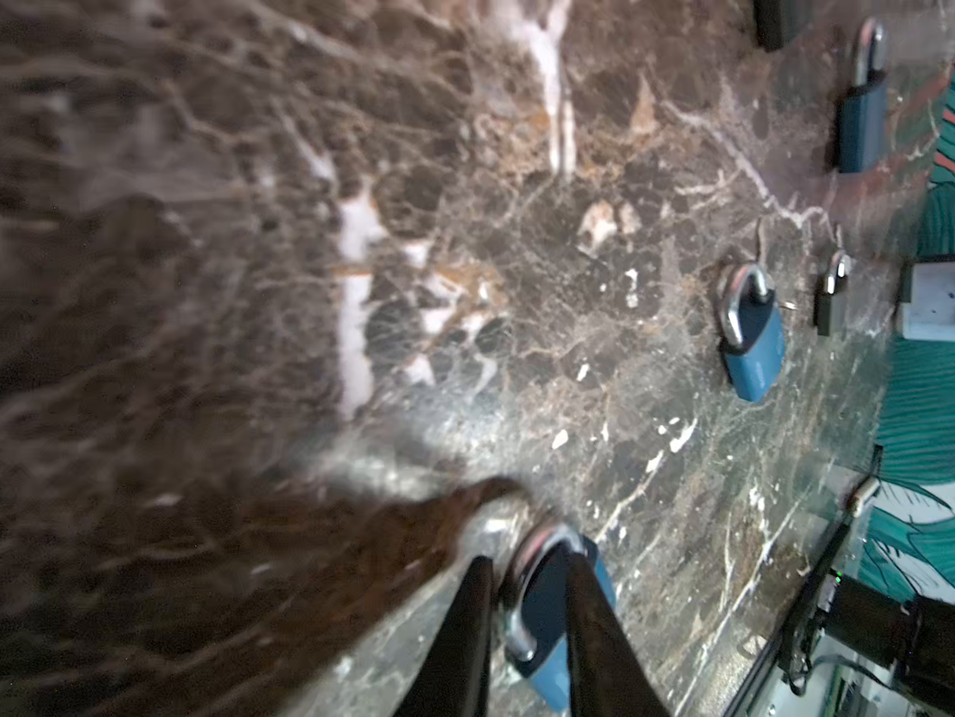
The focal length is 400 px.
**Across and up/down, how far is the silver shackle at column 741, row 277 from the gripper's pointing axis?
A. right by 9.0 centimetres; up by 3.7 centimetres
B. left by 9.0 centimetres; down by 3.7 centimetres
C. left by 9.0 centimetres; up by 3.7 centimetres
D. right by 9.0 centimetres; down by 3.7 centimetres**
A. right by 9.0 centimetres; up by 3.7 centimetres

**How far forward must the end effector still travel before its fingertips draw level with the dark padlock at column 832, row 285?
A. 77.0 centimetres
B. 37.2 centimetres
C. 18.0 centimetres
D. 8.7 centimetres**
C. 18.0 centimetres

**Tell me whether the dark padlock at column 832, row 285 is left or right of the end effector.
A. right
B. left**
A. right

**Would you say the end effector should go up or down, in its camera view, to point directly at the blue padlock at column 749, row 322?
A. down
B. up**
B. up

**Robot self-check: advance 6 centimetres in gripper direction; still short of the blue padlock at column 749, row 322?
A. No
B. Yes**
B. Yes

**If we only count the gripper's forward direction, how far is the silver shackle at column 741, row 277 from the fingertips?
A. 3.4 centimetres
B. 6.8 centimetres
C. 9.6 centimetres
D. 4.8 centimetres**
C. 9.6 centimetres

